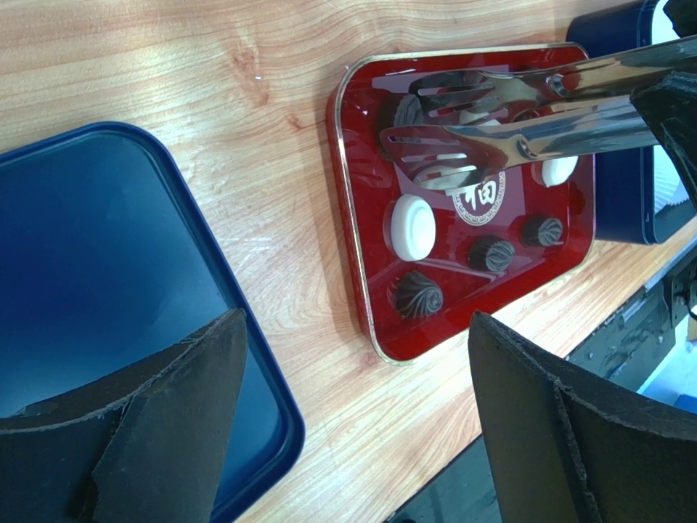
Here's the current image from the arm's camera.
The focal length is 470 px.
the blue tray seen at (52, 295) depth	18.1 cm
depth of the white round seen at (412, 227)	27.0 cm
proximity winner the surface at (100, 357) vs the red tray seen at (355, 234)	The surface at (100, 357)
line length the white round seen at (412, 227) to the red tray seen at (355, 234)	4.4 cm
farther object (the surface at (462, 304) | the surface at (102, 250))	The surface at (462, 304)
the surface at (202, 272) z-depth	21.4 cm
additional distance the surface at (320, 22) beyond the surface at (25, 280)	5.7 cm
